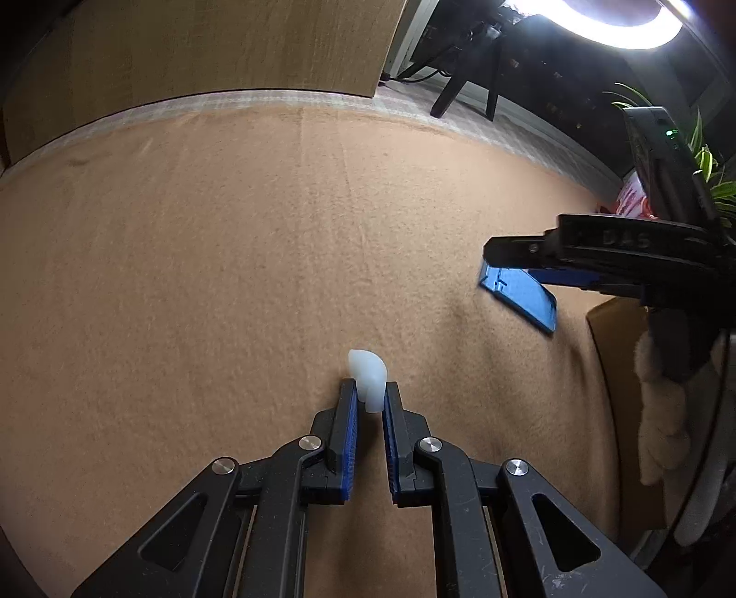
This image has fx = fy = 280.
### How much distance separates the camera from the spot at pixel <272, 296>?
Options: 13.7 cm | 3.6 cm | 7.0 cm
13.7 cm

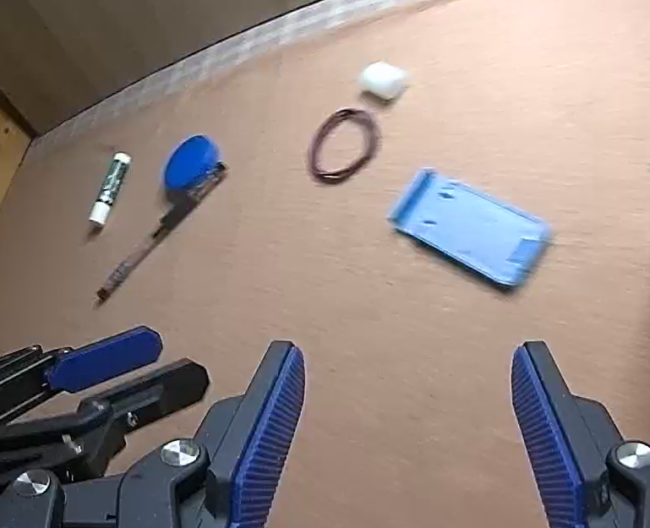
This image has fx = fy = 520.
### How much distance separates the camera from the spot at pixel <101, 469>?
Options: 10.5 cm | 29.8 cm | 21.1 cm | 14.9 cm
14.9 cm

